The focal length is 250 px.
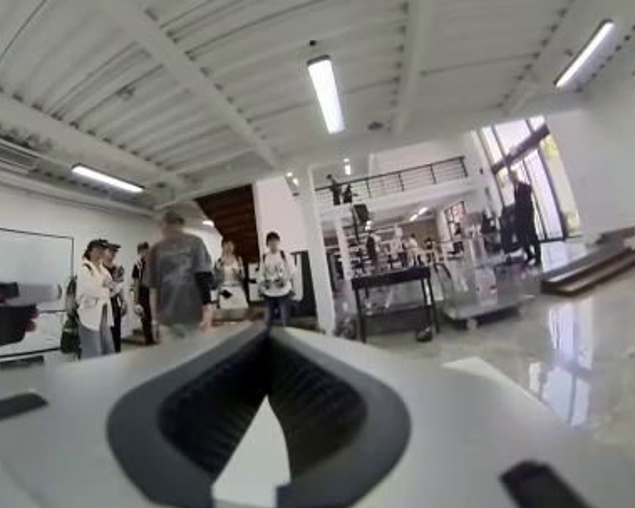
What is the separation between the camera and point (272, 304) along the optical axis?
314.4cm

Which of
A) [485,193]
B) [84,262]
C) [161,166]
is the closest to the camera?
[84,262]

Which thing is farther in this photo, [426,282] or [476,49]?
[426,282]

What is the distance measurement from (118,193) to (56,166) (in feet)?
3.937

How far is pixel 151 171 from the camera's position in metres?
3.078

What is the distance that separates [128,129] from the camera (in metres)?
2.138

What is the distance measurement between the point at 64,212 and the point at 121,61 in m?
3.072

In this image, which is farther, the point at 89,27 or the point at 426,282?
the point at 426,282

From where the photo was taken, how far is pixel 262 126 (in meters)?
2.847

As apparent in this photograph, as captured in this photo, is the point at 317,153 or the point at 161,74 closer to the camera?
the point at 161,74

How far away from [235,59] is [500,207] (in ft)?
17.553

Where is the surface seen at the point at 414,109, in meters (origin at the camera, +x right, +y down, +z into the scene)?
(1.424, -1.906, 3.067)

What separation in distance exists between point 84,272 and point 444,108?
16.144ft

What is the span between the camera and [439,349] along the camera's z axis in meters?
2.716

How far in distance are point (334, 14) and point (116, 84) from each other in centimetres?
201.1

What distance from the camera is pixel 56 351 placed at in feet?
6.588

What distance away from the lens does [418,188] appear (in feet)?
16.534

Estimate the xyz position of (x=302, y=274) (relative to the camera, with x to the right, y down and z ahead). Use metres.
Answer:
(-0.245, 0.336, 4.216)

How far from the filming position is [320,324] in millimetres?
3732

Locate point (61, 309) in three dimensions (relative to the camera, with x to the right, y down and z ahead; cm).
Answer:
(-288.6, 84.0, 204.9)

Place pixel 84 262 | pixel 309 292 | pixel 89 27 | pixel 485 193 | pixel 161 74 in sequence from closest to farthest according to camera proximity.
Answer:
pixel 89 27 < pixel 161 74 < pixel 84 262 < pixel 309 292 < pixel 485 193

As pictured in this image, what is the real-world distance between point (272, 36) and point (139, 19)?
40.02 inches

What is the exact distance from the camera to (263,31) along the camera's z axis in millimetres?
1398
